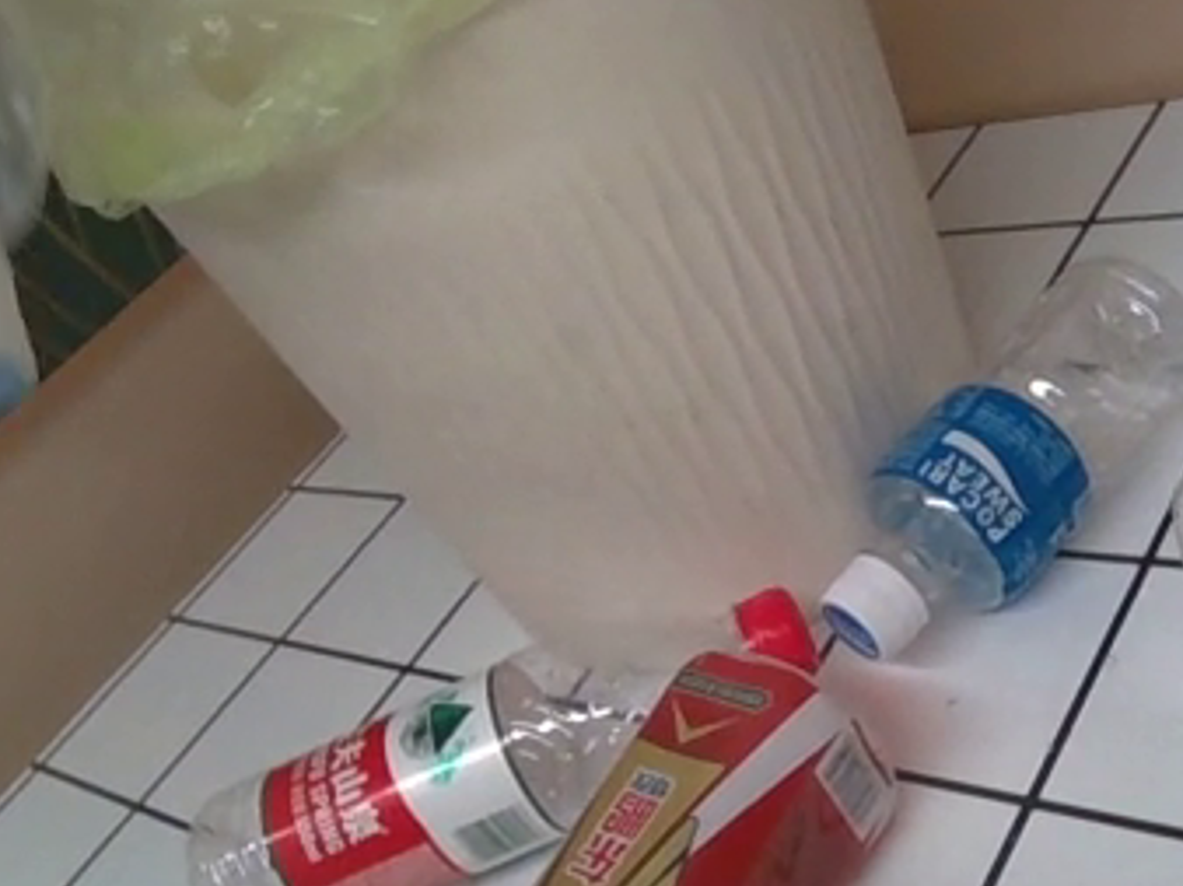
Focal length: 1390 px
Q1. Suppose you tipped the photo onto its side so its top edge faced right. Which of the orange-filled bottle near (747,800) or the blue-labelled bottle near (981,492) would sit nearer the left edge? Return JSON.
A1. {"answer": "the orange-filled bottle"}

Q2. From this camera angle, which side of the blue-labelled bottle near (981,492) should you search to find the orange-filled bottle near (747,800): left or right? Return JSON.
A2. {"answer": "left"}

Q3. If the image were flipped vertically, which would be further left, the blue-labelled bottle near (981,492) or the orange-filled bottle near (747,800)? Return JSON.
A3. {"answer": "the orange-filled bottle"}

